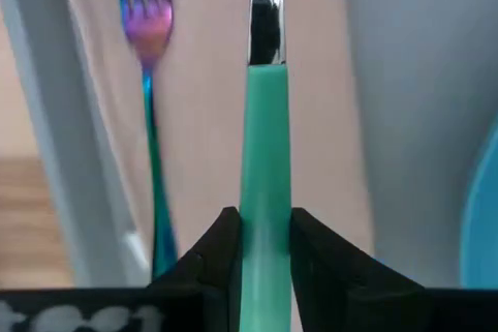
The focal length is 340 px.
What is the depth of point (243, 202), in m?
0.099
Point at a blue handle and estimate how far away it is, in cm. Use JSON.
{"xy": [150, 91], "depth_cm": 17.5}
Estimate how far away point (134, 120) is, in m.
0.179
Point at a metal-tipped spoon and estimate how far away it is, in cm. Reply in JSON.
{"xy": [266, 132], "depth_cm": 9.7}
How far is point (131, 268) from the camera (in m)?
0.211
